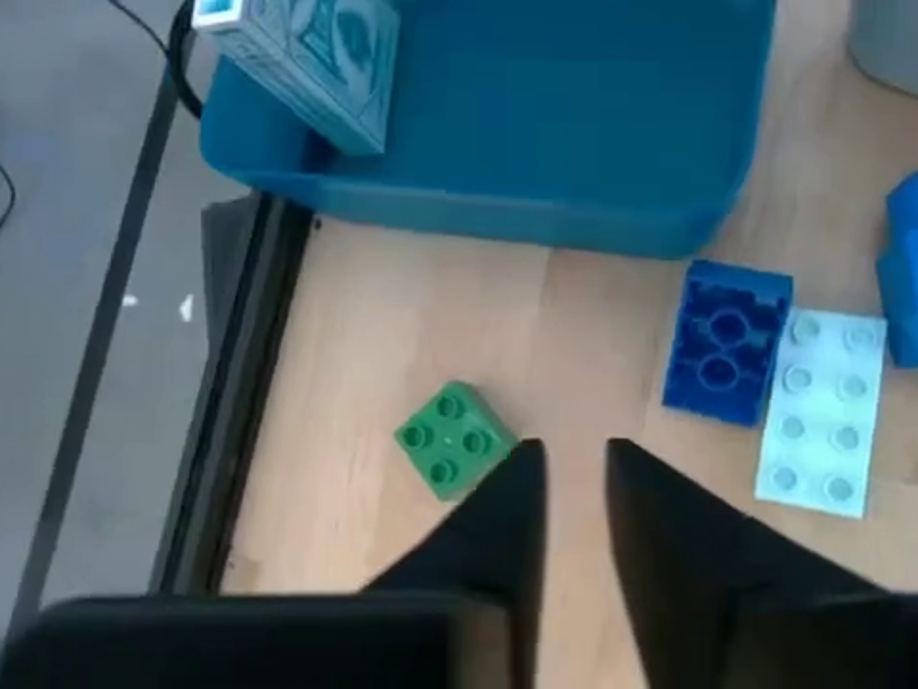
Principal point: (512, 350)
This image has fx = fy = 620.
Operator: Using the camera's axis convention (x right, y down, z forward), give the vector in m that goes from the gripper's fingertips to the printed card.
Robot: (-0.083, -0.119, 0.104)
